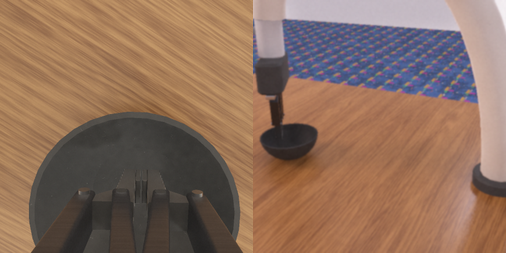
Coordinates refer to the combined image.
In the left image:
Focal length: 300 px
Operator: what's the side-to-side gap from the fingers to the bowl at x=136, y=148
Use a full sentence.
Robot: The horizontal offset in the image from the tool tip to the bowl at x=136, y=148 is 0.003 m left.
Operator: Find how much the bowl at x=136, y=148 is above or below the end effector axis, per the wrist camera. Use a full sentence.
Robot: In the wrist camera image, the vertical offset of the bowl at x=136, y=148 from the gripper's pointing line is 0.009 m up.
Operator: What is the distance between the camera and the bowl at x=136, y=148? Use a full sentence.
Robot: The bowl at x=136, y=148 has a depth from the camera of 0.192 m.
